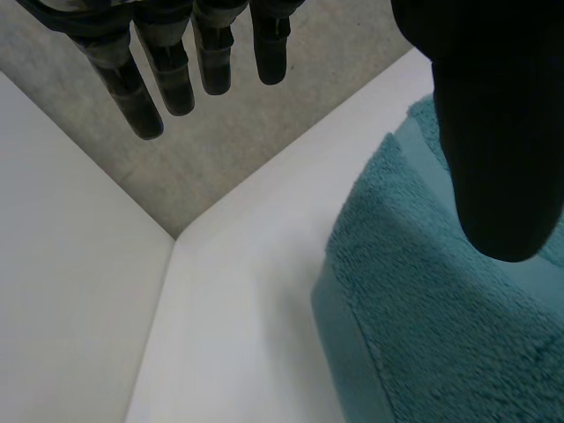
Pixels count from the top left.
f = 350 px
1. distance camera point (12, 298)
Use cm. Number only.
28.9
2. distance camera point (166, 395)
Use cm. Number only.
28.6
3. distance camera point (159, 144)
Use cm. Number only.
59.0
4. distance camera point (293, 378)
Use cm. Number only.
21.4
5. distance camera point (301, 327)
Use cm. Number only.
24.4
